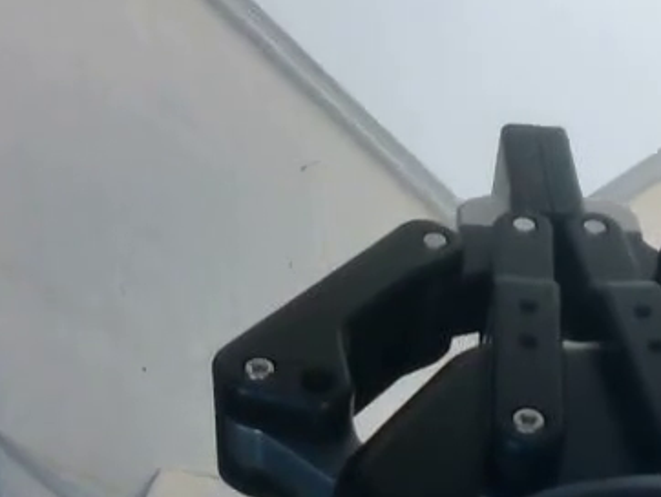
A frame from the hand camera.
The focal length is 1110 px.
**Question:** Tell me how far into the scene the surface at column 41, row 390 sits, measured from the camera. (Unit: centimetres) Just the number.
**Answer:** 78.6

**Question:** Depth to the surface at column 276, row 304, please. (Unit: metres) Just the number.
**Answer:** 0.717

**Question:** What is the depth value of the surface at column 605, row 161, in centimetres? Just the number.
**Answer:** 61.9

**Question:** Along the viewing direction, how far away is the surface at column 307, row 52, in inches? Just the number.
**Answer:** 23.5

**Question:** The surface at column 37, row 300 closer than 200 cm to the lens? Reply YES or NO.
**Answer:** YES

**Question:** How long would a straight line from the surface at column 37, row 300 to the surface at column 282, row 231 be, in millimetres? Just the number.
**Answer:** 175

